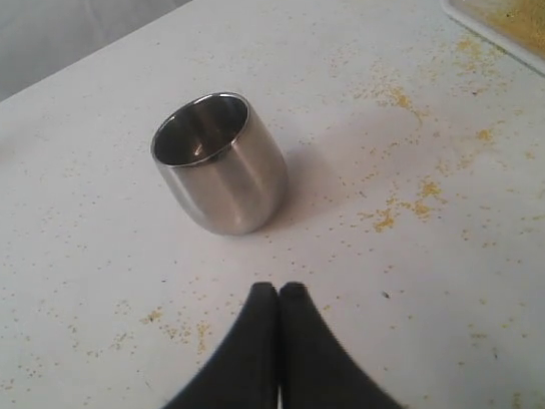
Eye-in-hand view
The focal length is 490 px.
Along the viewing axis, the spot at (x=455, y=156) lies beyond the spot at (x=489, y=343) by 3.2 inches.
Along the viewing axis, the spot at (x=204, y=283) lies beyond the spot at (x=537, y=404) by 4.3 inches.
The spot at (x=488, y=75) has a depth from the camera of 13.8 inches.
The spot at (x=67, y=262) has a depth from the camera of 15.0 inches.
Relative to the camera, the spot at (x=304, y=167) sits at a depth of 14.0 inches.
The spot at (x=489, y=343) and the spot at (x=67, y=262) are 11.8 inches apart.
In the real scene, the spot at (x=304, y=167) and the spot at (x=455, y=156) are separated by 4.0 inches, point to point.
